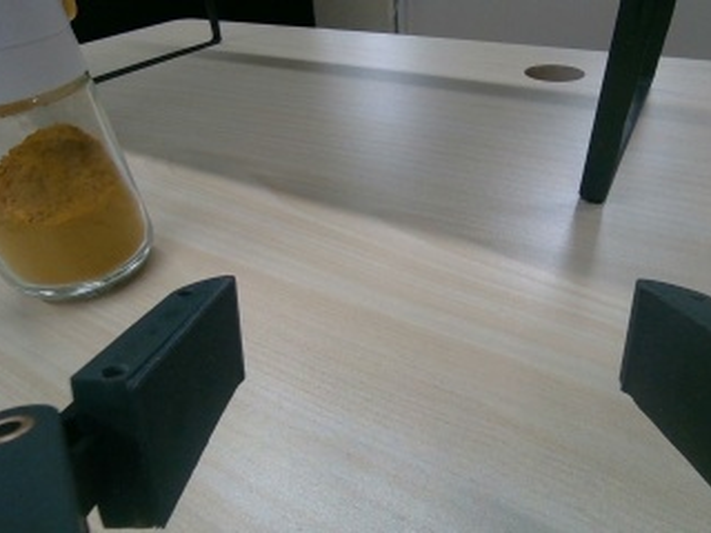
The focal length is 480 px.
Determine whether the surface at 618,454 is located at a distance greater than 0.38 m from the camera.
No.

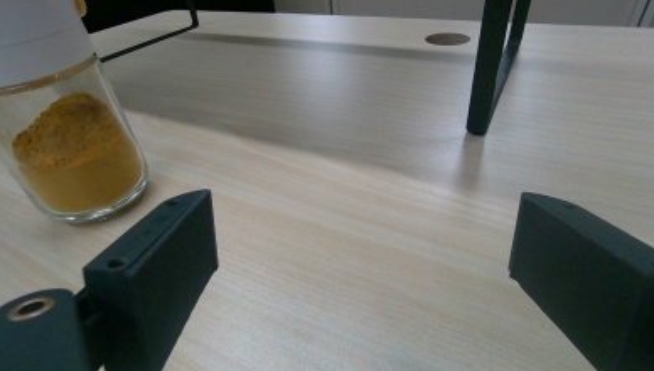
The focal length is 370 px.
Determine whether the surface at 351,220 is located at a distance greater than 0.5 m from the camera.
No.

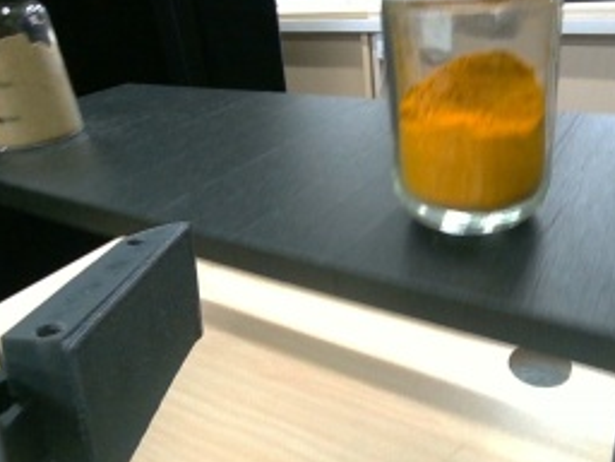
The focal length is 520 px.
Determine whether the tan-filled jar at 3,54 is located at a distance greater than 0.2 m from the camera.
Yes.

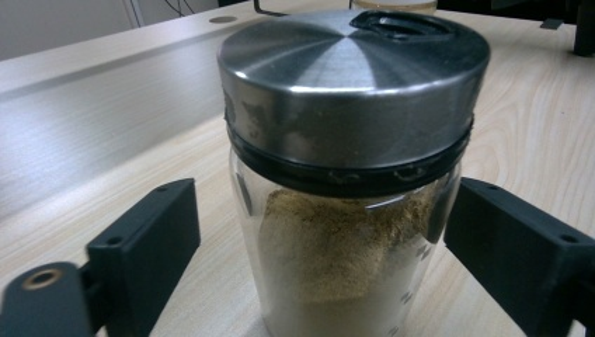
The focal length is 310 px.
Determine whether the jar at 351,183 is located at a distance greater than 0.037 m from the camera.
Yes.

